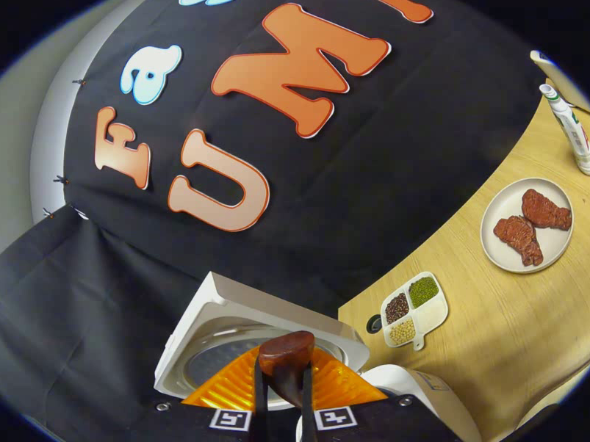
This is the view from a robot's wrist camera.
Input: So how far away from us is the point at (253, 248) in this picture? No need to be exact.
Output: 31 inches
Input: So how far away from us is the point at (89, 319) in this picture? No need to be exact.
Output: 19 inches
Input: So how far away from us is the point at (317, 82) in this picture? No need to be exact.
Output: 18 inches
